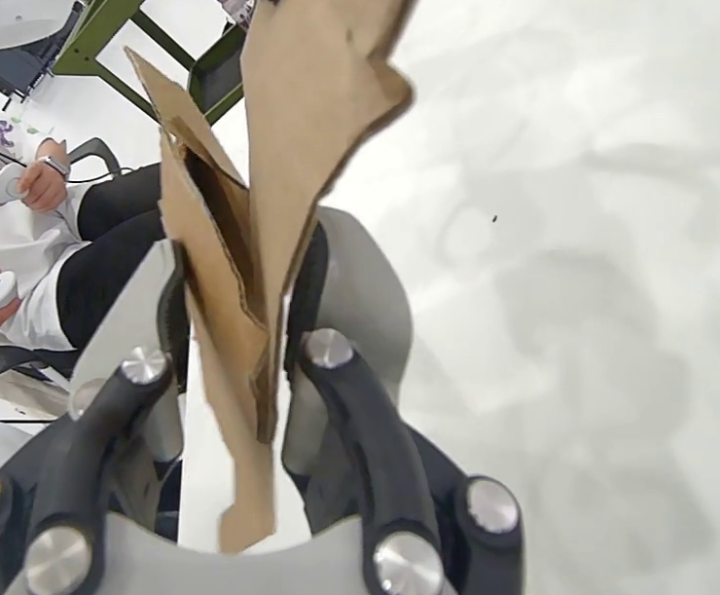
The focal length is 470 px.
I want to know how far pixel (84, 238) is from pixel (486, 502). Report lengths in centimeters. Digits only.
92.8
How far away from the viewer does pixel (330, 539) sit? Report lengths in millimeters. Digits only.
67
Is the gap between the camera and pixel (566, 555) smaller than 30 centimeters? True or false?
true
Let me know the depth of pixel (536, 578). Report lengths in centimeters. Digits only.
23.8
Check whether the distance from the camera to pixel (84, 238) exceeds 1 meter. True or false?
false
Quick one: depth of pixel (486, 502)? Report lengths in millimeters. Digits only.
76
